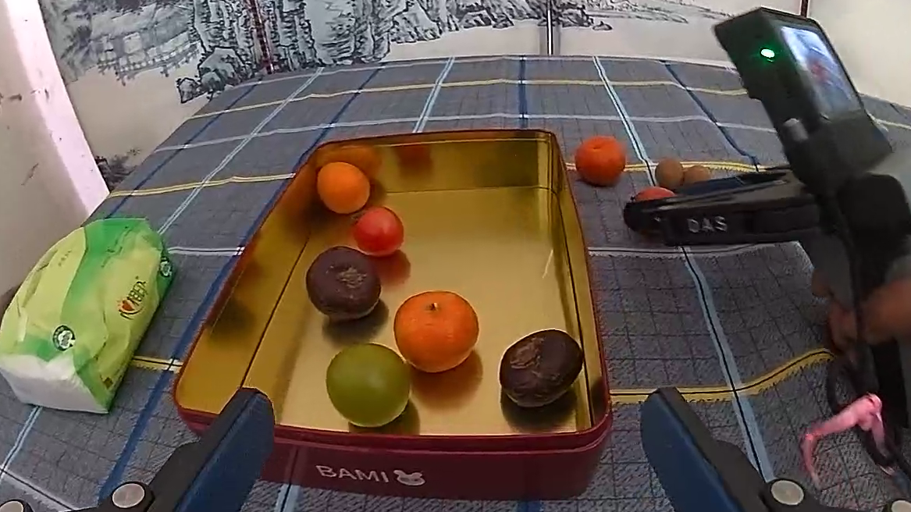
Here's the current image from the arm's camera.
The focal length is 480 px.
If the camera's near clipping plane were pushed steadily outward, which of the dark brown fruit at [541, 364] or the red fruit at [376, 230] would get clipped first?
the dark brown fruit
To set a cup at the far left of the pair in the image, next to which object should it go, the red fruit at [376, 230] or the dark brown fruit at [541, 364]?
the red fruit
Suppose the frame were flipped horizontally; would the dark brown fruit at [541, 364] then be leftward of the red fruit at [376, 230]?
yes
